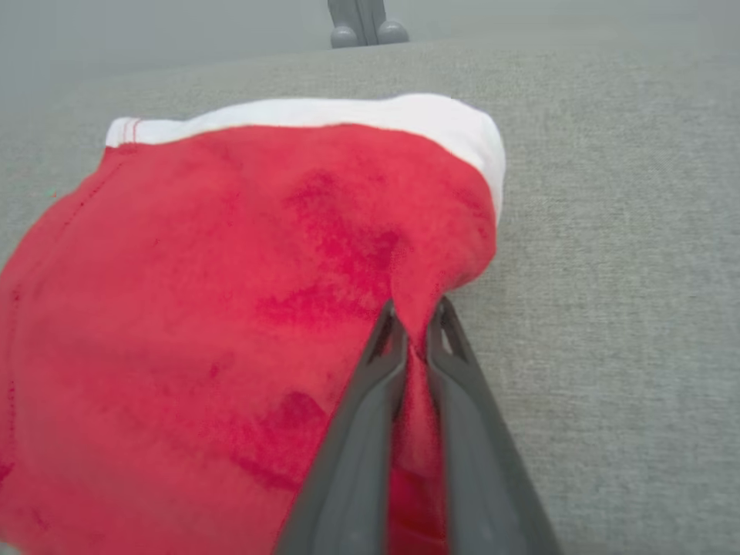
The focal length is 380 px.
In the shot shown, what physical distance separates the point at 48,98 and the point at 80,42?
438 millimetres

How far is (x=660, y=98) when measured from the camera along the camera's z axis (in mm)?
178

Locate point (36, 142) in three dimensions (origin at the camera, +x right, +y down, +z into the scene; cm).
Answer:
(-23.0, -9.3, 27.1)

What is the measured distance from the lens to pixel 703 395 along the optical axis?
113mm

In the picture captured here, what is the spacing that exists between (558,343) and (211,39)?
0.65m

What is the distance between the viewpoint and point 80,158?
24.6 centimetres

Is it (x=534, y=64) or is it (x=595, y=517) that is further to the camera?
(x=534, y=64)

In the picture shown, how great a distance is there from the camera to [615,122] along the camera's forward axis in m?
0.17

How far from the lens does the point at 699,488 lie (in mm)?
102

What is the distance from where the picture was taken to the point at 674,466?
0.11 metres

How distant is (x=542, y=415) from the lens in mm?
120

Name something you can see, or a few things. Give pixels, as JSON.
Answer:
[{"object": "garment", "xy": [216, 307]}]

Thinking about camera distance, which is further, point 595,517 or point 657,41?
point 657,41

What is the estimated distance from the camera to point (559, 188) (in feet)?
0.53

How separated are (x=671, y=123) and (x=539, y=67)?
79 millimetres

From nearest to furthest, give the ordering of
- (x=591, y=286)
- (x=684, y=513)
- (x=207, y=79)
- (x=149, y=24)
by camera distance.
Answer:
(x=684, y=513), (x=591, y=286), (x=207, y=79), (x=149, y=24)

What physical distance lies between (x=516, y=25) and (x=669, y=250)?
464 mm

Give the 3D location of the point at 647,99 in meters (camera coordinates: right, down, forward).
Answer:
(0.141, -0.091, 0.179)
